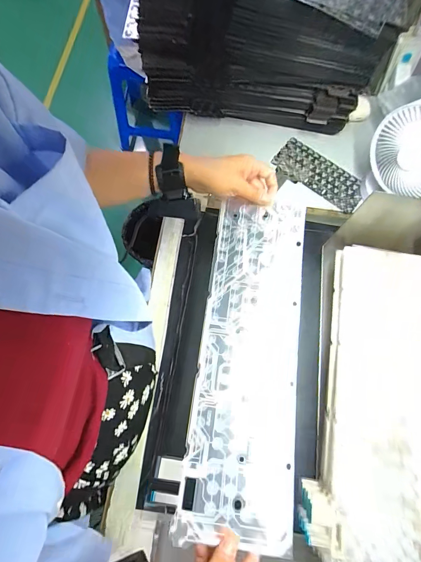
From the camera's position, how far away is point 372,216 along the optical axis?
0.461 meters

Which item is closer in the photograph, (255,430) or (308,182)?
(255,430)

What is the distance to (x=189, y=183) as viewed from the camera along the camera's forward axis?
1.378ft

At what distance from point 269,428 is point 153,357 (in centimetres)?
17.1

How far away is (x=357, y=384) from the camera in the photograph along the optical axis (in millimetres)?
443

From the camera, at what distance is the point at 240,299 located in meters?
0.416

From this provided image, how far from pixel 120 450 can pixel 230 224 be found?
0.319m

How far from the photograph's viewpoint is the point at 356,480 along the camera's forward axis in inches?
15.82

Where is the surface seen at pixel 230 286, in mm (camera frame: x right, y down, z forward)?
(27, 7, 421)

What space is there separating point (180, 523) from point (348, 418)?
255 millimetres

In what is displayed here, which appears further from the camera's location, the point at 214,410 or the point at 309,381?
the point at 309,381

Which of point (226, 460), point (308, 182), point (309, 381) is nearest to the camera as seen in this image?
point (226, 460)

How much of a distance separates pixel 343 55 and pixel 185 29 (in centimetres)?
25.0

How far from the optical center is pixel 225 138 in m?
0.692

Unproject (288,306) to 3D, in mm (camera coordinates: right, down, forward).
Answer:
(104, 33, 408)

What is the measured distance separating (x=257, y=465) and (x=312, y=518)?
4.75 inches

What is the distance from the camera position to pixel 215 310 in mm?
411

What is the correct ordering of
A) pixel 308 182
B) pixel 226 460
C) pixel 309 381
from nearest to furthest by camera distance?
pixel 226 460
pixel 309 381
pixel 308 182

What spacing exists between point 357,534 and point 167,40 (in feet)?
2.510

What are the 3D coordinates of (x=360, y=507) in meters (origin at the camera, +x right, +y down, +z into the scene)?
(0.191, 0.287, 0.389)

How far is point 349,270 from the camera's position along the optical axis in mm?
481

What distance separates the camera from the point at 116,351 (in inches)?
13.16

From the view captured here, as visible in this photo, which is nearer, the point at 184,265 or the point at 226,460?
the point at 226,460
